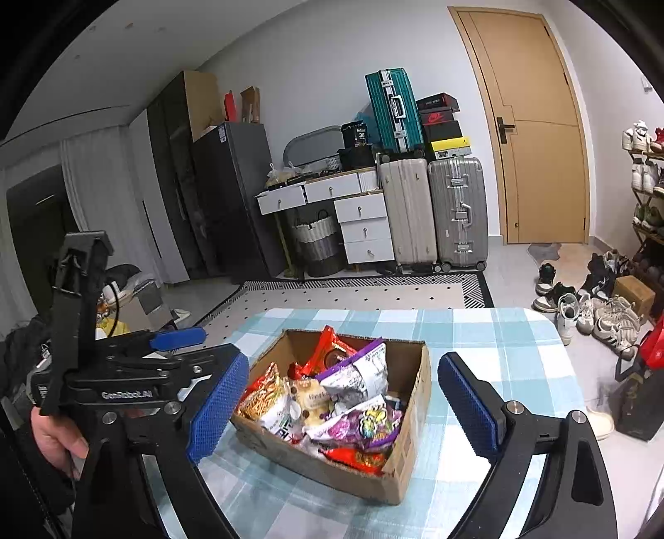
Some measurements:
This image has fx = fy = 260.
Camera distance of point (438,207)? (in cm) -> That's 169.5 centimeters.
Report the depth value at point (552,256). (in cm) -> Estimated at 156.3 centimeters.
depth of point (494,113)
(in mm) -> Somewhere near 1485 millimeters.
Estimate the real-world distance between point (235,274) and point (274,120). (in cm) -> Somewhere around 169.8 centimeters.
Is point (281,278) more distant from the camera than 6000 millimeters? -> No
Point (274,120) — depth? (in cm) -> Point (274,120) sits about 209.7 centimeters away.
